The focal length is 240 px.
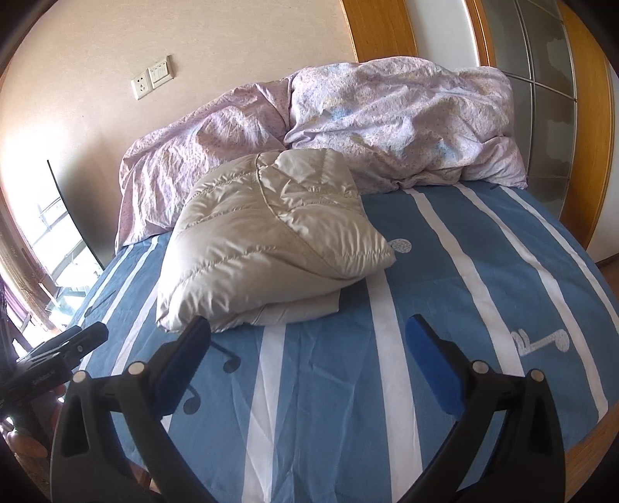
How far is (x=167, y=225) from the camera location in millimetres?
529

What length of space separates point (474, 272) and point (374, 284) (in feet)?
0.478

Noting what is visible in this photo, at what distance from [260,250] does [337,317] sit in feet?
0.394

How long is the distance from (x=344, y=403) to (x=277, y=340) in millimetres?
109

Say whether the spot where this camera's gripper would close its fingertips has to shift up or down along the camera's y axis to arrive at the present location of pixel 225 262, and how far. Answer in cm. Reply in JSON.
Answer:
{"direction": "up", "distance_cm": 2.7}

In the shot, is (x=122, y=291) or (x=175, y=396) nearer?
(x=175, y=396)

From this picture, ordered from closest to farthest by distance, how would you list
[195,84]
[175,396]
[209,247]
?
1. [175,396]
2. [209,247]
3. [195,84]

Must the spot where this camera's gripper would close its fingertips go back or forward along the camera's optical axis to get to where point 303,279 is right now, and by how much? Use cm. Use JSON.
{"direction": "forward", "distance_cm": 10.2}

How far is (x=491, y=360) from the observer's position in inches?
6.78

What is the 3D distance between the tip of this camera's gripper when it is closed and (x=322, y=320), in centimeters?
15.0

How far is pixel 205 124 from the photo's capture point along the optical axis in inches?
18.82

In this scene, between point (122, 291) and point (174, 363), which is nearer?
point (174, 363)

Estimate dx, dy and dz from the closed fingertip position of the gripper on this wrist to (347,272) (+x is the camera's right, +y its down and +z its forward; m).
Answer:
(0.038, -0.016, 0.114)

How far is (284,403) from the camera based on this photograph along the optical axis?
20.0cm

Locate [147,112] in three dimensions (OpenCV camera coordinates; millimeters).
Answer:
(-521, -452, 538)

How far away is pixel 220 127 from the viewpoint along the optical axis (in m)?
0.476

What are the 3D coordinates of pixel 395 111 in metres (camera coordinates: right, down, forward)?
(0.172, -0.279, 0.390)

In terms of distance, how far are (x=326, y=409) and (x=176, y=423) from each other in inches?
6.86

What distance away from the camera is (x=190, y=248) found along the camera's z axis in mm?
246

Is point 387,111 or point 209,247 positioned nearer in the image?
point 209,247

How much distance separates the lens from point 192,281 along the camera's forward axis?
22.0 centimetres

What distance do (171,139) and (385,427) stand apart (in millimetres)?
728

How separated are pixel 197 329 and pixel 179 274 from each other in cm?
16.6

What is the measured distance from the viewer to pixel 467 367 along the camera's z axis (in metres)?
0.064

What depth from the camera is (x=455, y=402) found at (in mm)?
56

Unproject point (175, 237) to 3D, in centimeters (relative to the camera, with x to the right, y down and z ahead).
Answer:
(-18.3, -2.1, 29.0)

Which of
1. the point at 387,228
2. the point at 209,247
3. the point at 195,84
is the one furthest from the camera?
the point at 195,84
